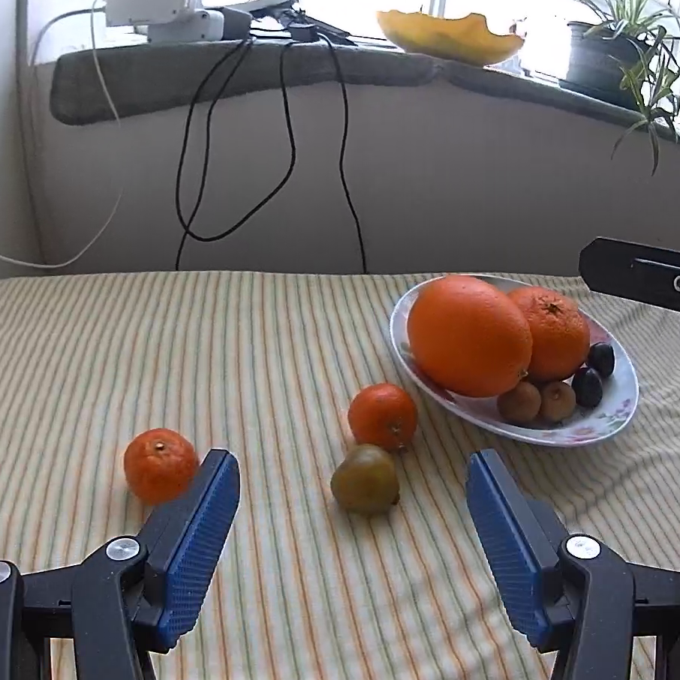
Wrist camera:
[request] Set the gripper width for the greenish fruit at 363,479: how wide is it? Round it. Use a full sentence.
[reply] The greenish fruit at 363,479 is approximately 3 centimetres in width.
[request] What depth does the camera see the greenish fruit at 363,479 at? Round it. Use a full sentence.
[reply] In this image, the depth of the greenish fruit at 363,479 is roughly 21 centimetres.
